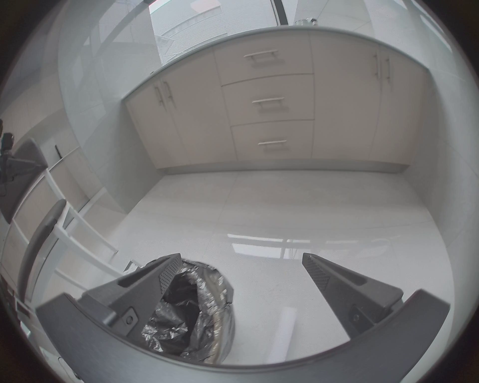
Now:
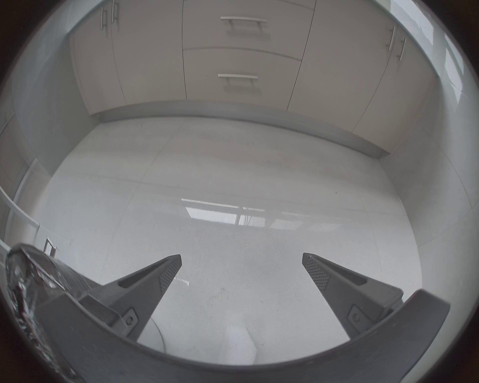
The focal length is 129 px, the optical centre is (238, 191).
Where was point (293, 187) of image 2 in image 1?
[321, 218]
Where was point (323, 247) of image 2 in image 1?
[345, 257]
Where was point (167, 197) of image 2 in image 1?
[239, 231]
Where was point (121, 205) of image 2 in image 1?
[206, 237]
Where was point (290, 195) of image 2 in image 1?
[319, 224]
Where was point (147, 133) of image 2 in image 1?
[211, 186]
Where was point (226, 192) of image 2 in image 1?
[276, 226]
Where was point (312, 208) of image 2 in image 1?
[336, 231]
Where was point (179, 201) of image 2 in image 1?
[247, 234]
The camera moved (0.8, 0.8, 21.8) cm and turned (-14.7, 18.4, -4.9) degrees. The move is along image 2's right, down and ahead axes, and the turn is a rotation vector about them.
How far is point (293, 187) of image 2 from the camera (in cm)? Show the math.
Same point in image 1: (321, 218)
Lens distortion: too large to triangulate
Depth ≈ 38.6 cm
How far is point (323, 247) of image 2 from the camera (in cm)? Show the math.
Same point in image 1: (345, 257)
Lens distortion: too large to triangulate
Depth ≈ 28.2 cm
